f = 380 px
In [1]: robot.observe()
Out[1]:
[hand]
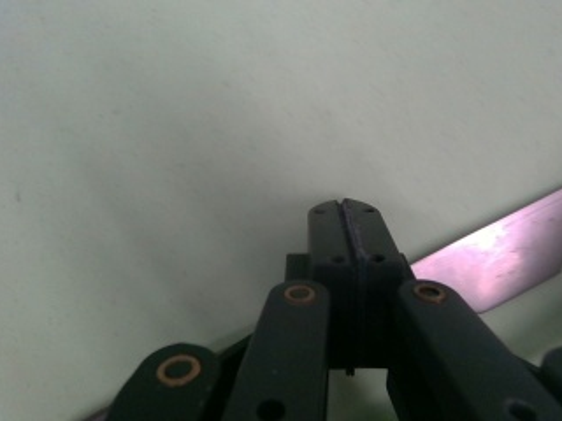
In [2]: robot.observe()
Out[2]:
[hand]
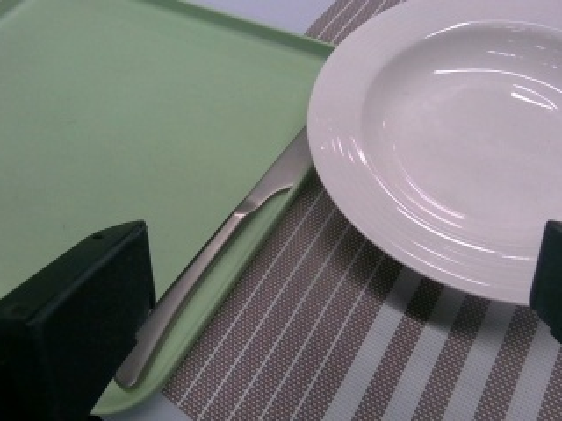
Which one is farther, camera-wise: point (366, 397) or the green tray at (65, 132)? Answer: The green tray at (65, 132), it's more distant.
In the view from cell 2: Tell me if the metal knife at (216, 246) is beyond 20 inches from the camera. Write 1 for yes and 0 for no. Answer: 0
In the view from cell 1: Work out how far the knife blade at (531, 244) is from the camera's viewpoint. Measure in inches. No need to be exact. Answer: 4 inches or so.
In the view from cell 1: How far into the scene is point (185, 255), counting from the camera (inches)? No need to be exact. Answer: The depth is 5 inches.
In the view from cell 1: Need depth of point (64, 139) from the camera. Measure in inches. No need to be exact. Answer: Point (64, 139) sits about 5 inches away.
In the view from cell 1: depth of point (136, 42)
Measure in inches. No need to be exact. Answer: 5 inches, roughly.
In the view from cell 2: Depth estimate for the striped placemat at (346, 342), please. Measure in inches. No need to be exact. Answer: Looks like 7 inches.
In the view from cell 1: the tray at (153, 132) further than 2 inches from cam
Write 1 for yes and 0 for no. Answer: 1
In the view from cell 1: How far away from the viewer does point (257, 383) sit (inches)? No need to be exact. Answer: Looks like 2 inches.
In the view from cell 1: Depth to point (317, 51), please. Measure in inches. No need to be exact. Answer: Roughly 4 inches.
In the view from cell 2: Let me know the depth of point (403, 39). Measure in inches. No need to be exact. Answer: I'd say 10 inches.
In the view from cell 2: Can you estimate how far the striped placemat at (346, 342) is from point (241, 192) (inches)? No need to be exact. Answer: My estimate is 4 inches.
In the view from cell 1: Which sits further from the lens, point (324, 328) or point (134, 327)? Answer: The more distant is point (134, 327).
